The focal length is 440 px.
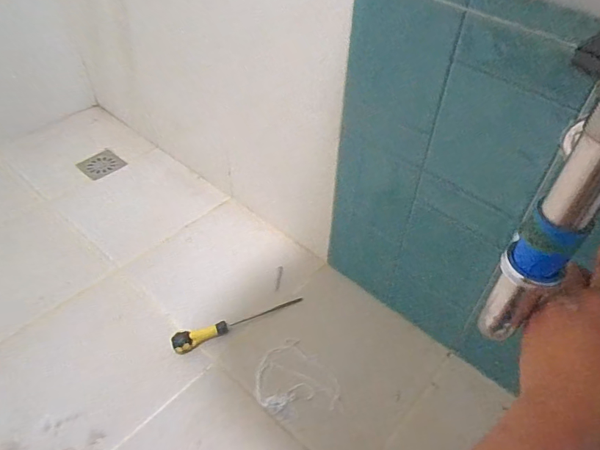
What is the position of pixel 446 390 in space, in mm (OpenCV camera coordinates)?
(257, 290, 761)

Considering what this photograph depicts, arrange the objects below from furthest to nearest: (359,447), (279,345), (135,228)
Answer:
(135,228)
(279,345)
(359,447)

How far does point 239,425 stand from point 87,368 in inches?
12.85

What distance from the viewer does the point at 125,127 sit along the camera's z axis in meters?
1.365

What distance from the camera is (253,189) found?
1.093m

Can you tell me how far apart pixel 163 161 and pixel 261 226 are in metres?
0.372

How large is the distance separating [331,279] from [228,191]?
0.372 m

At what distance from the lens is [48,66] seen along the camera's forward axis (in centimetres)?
130.4

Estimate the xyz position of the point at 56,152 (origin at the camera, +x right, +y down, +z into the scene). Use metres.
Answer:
(-0.657, -0.197, 1.239)

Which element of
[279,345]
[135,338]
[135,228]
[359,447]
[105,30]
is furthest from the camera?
[105,30]

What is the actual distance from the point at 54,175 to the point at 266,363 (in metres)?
0.782

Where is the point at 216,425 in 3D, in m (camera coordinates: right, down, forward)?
(-0.131, 0.316, 0.705)

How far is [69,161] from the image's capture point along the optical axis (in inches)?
48.18

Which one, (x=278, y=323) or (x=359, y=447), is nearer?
(x=359, y=447)

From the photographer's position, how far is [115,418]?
2.690 feet

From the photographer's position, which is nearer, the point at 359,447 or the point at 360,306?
the point at 359,447

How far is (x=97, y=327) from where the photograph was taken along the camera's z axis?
0.886 metres

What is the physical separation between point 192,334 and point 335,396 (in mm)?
273

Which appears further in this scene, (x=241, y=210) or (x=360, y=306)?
(x=241, y=210)

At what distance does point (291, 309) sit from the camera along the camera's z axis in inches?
33.95

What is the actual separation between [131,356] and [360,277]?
0.477 meters

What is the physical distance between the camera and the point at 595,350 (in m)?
0.291

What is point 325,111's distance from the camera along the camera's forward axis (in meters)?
1.070
